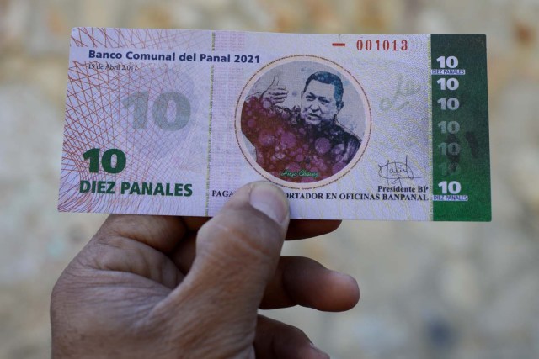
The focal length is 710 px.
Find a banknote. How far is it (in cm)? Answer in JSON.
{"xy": [277, 122], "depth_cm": 25.2}
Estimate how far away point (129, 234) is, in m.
0.244
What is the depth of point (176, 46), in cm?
25.3
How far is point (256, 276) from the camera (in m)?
0.212
